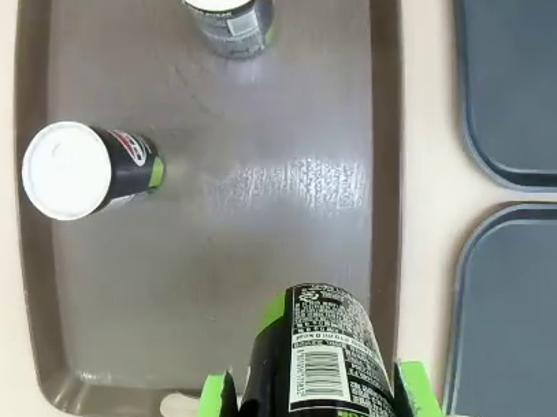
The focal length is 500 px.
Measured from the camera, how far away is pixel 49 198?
24.8 centimetres

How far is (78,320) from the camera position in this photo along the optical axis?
378mm

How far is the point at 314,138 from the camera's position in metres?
0.36

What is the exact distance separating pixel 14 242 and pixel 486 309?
0.39 meters

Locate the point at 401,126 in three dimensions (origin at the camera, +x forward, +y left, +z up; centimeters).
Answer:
(35.0, -8.9, 6.0)

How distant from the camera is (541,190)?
0.36 meters

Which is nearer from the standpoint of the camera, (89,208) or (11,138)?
(89,208)

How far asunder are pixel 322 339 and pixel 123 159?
0.17 metres

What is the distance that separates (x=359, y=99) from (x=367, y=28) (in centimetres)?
5.5

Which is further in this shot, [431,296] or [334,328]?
[431,296]

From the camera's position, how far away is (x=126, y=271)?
37.3 centimetres

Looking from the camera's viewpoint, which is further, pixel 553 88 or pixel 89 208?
pixel 553 88

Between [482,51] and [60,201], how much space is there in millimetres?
317

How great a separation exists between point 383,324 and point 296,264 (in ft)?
0.27

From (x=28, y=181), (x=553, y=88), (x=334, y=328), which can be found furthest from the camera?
(x=553, y=88)

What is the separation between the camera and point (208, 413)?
124 mm

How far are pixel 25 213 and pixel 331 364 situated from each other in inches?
12.09

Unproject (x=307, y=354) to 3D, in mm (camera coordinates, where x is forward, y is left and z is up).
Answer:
(137, -8, -42)

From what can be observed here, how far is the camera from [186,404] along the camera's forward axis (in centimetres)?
38.0

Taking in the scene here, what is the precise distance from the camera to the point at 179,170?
36.4cm

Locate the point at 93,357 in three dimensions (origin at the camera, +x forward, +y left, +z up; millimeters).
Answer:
(381, 155, -123)

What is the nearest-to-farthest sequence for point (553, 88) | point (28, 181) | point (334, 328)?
point (334, 328)
point (28, 181)
point (553, 88)

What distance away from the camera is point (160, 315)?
376 millimetres
